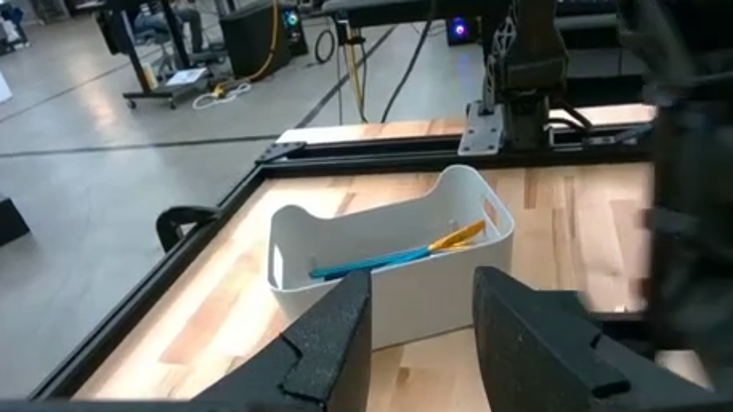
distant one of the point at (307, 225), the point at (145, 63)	point at (145, 63)
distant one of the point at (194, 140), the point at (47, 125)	point at (47, 125)
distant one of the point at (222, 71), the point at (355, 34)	point at (222, 71)
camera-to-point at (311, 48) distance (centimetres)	583
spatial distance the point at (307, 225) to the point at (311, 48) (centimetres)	565
